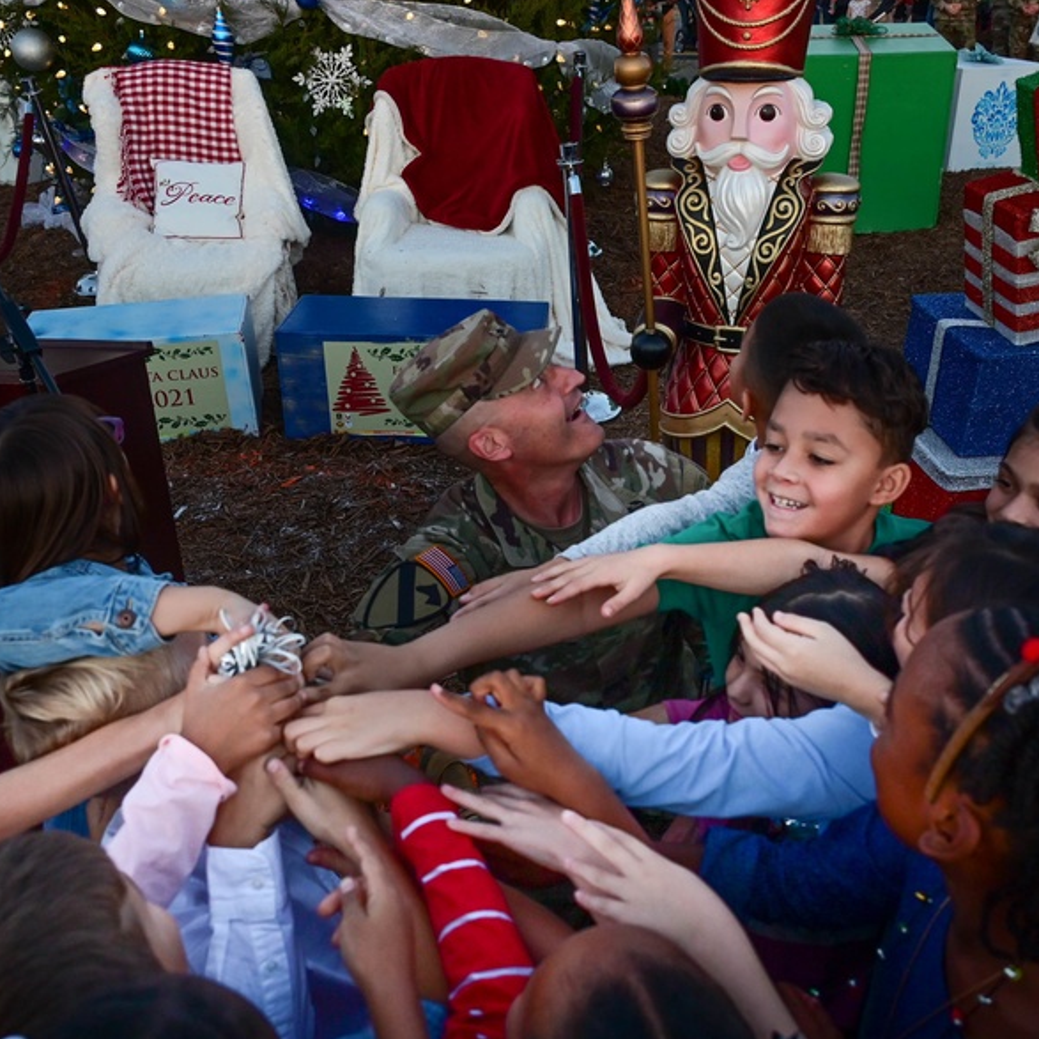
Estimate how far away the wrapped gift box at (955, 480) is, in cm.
334.5
